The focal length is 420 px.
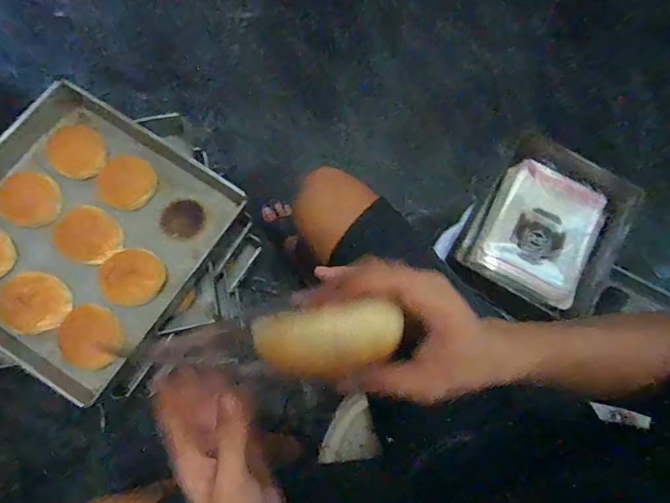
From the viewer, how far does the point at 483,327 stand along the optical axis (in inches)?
12.17

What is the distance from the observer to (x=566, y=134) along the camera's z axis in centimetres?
66.7

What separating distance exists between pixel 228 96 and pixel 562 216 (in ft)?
3.135

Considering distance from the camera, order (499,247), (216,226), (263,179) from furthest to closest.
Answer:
(263,179) > (216,226) > (499,247)

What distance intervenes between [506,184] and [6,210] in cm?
84.9

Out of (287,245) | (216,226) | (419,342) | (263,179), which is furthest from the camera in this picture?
(263,179)

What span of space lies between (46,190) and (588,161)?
906 mm

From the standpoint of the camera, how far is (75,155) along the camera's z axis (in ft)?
2.440

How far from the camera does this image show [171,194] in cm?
80.2

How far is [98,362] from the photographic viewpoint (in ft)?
2.140

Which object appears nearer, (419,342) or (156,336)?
(419,342)

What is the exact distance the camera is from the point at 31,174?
2.357 feet

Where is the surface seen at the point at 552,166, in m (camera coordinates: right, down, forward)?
(0.370, -0.144, 0.730)

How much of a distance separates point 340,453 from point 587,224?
0.536 meters

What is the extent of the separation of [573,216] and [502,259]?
0.474 ft

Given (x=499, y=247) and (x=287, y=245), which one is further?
(x=287, y=245)

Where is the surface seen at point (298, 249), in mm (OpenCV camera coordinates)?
(-87, -4, 978)

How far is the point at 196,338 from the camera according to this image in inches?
28.88

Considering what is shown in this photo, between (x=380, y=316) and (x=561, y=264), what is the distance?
0.545 meters

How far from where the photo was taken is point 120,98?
1.185 m

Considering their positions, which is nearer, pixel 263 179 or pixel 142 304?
pixel 142 304

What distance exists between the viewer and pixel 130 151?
0.778 m

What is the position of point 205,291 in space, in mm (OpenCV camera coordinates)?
(-233, 73, 742)
